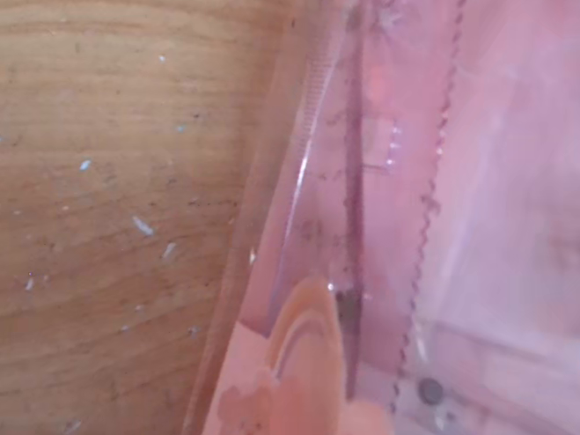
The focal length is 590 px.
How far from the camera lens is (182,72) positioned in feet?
0.442

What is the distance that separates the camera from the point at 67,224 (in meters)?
0.131

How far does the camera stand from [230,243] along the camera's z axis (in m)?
0.130

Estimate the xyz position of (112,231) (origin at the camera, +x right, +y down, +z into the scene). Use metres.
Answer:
(-0.038, 0.002, 0.130)

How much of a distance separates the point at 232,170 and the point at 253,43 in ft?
0.092

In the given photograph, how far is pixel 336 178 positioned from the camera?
131mm

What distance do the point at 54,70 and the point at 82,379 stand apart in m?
0.064

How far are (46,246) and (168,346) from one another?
3.3 centimetres

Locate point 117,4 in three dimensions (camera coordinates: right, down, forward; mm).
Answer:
(-39, -46, 137)

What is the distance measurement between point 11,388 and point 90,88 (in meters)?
0.062

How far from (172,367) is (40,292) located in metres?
0.032

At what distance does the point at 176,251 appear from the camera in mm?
130

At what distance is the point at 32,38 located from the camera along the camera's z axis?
0.136 m

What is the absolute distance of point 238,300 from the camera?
128mm

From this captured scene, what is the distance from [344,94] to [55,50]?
66 millimetres

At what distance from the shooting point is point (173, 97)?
0.440 ft

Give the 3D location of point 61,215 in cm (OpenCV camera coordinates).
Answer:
(-4.9, -0.1, 13.1)

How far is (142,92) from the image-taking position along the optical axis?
0.134m
